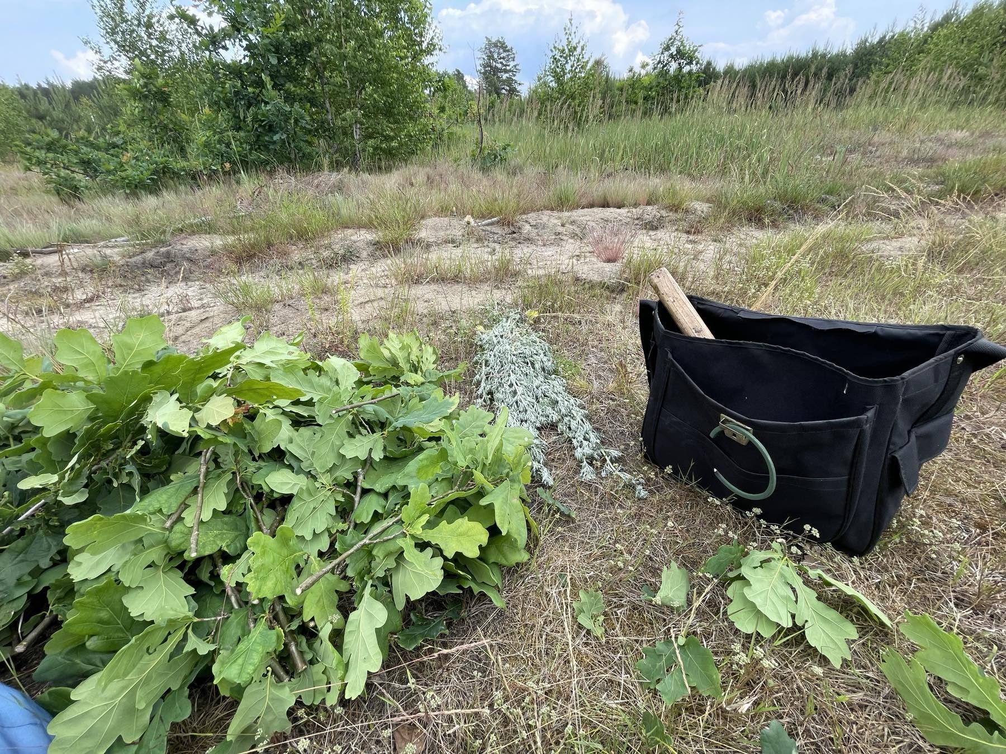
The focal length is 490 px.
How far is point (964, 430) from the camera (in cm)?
70.0
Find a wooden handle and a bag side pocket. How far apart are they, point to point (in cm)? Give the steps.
Wooden handle: at (678, 304), depth: about 64.8 cm
Bag side pocket: at (744, 466), depth: about 55.4 cm
Difference across the image: about 20.2 cm
Depth difference = 64.8 - 55.4 = 9.4 cm
Distance = sqrt(difference across the image^2 + depth difference^2) = sqrt(20.2^2 + 9.4^2) = 22.3 cm
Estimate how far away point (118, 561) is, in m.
0.42
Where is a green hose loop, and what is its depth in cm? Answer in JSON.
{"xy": [759, 449], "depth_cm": 52.8}
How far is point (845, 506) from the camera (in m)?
0.52
